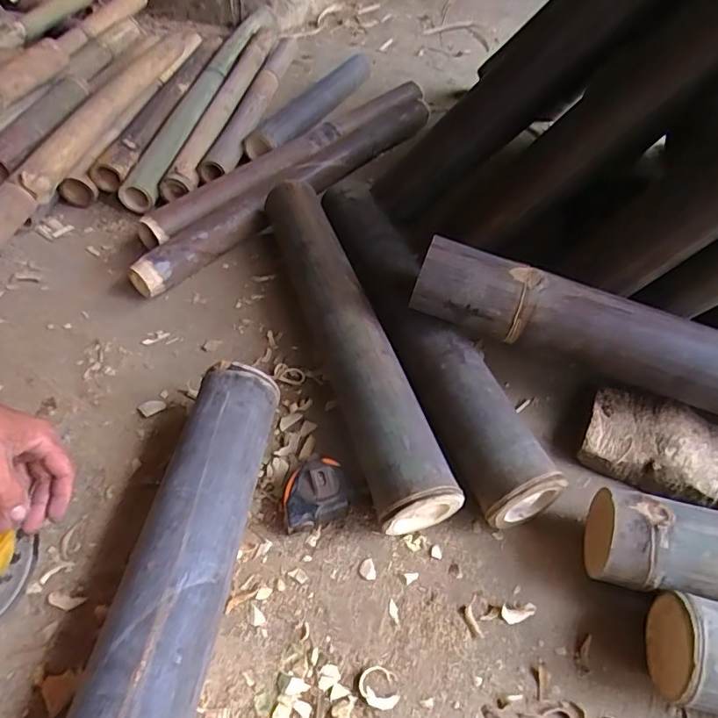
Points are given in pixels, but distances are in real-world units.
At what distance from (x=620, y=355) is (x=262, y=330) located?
406mm

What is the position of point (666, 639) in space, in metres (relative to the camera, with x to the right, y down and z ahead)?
(0.230, 0.210, 0.382)

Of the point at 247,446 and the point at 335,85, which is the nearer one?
the point at 247,446

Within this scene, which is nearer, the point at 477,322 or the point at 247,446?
the point at 247,446

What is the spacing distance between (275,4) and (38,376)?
1479mm

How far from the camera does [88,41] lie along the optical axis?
999 mm

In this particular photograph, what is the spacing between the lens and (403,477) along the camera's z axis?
43.8 centimetres

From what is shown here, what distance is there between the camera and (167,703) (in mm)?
336

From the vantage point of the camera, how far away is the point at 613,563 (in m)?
0.41

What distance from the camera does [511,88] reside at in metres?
0.50

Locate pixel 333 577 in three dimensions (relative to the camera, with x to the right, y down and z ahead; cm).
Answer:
(-2.3, 19.6, 46.0)

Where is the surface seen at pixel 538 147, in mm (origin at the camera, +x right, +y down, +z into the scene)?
(178, -210, 506)

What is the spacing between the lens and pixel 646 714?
1.290 feet

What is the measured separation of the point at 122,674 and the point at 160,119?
873mm

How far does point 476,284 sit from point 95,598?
17.49 inches

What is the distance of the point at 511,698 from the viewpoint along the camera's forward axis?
1.311ft

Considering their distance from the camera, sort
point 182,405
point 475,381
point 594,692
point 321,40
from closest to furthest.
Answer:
point 594,692, point 475,381, point 182,405, point 321,40

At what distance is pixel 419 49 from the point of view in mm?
1591

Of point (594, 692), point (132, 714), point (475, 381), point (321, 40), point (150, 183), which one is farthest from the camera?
point (321, 40)

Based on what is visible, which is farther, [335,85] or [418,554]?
[335,85]

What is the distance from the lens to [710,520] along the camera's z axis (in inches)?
16.12

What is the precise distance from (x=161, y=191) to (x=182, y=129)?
7.12 inches

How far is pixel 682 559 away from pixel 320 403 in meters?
0.36
